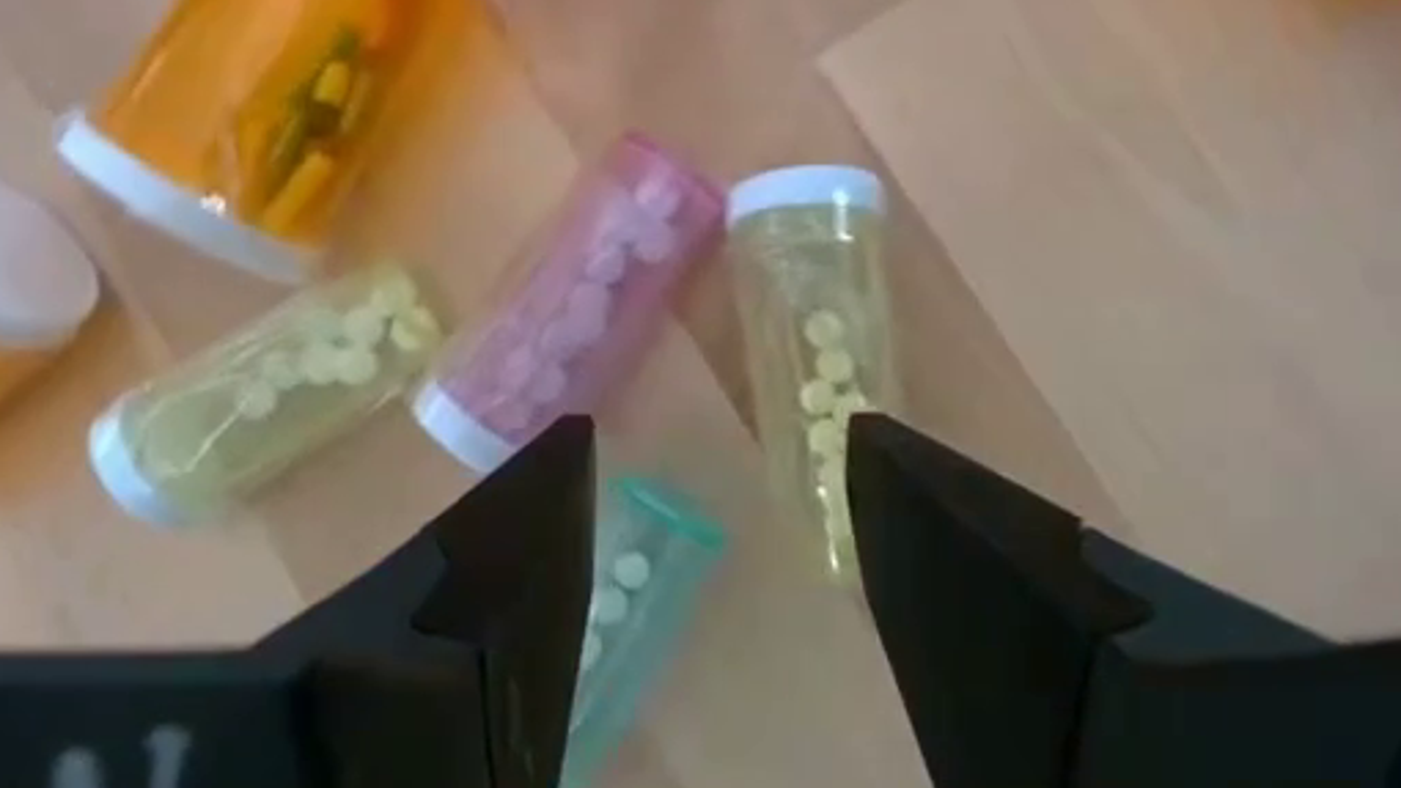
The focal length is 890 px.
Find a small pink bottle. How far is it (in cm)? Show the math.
Position in the image: (531, 366)
Edges: (459, 460), (691, 167)
Apparent size = √((691 − 459)² + (460 − 167)²) = 374 px
True size ≈ 6.5 cm
Depth = focal length × true size / apparent size = 890 × 6.5 / 374 = 15.5 cm
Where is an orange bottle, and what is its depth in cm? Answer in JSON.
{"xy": [226, 144], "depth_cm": 15.1}
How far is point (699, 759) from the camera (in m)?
0.165
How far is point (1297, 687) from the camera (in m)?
0.044
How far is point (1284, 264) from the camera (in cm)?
15.5
